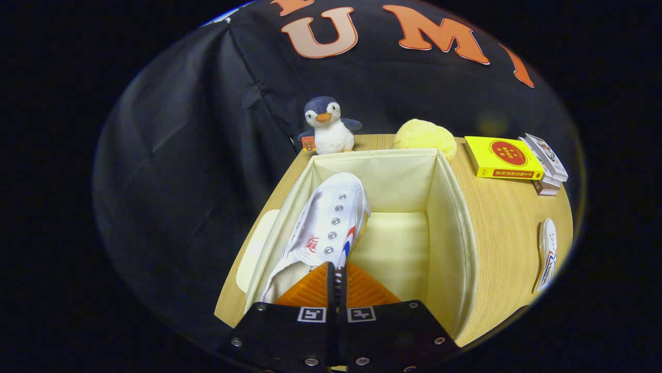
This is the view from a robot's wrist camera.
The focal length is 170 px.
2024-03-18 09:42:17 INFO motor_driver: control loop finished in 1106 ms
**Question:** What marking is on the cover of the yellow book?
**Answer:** It has a round red emblem on it.

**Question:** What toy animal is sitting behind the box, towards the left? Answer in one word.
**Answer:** Penguin

**Question:** depth from camera for the spot at (205, 259)
**Answer:** The depth is 0.529 m.

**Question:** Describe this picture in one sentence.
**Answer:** A gripper with orange fingers reaches into an open cream box holding a white shoe, on a wooden table with a toy penguin, a fluffy yellow object, books and another shoe.

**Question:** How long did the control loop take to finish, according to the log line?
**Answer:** The control loop took 1106 ms to finish.

**Question:** So how far away from us is the open cream fabric storage box at (449, 207) in this picture?
**Answer:** Close to 0.157 m.

**Question:** Is the plush penguin at (328, 127) nearer than 0.7 m to the camera or not?
**Answer:** Yep.

